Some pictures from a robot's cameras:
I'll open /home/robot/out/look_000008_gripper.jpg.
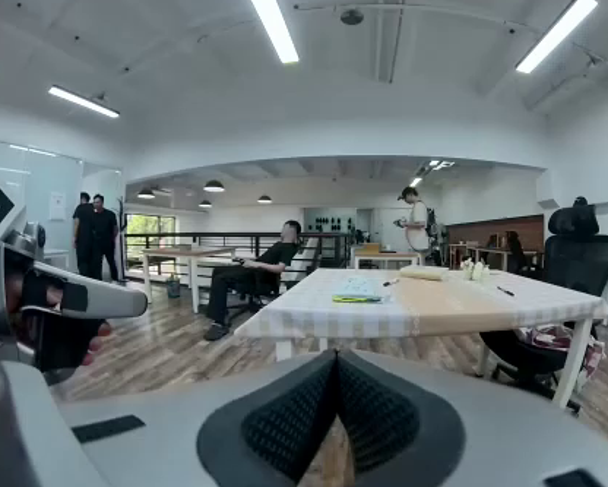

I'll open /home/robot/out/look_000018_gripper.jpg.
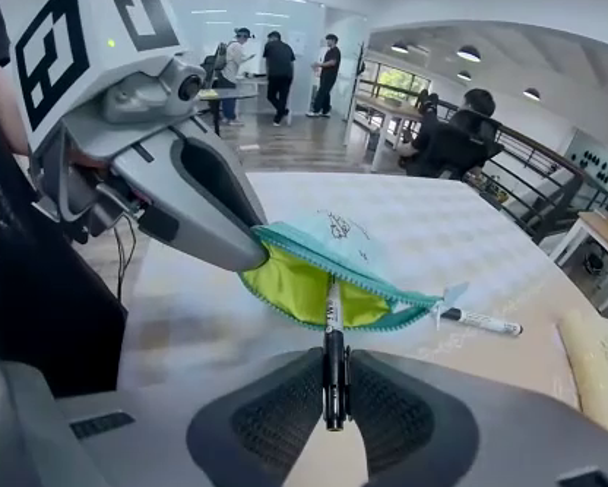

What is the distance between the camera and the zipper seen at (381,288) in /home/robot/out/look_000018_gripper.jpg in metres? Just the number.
0.13
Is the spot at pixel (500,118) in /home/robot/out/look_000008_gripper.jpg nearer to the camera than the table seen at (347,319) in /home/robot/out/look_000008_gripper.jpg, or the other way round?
table seen at (347,319) in /home/robot/out/look_000008_gripper.jpg
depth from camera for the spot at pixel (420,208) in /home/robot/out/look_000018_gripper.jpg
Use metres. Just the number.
0.43
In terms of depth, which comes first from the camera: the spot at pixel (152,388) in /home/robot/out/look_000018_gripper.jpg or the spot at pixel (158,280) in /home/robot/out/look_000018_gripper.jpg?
spot at pixel (152,388) in /home/robot/out/look_000018_gripper.jpg
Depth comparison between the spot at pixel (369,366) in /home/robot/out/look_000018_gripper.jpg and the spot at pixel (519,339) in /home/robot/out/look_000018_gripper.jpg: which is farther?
spot at pixel (519,339) in /home/robot/out/look_000018_gripper.jpg
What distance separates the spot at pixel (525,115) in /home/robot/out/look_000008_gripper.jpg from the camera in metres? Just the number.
2.31
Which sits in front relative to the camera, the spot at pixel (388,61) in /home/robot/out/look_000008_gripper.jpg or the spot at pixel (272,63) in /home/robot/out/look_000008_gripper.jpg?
spot at pixel (388,61) in /home/robot/out/look_000008_gripper.jpg
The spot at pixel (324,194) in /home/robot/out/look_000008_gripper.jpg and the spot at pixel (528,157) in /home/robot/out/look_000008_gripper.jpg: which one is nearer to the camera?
spot at pixel (528,157) in /home/robot/out/look_000008_gripper.jpg
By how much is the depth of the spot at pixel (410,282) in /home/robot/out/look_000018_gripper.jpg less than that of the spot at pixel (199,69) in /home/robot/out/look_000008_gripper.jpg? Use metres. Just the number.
2.90
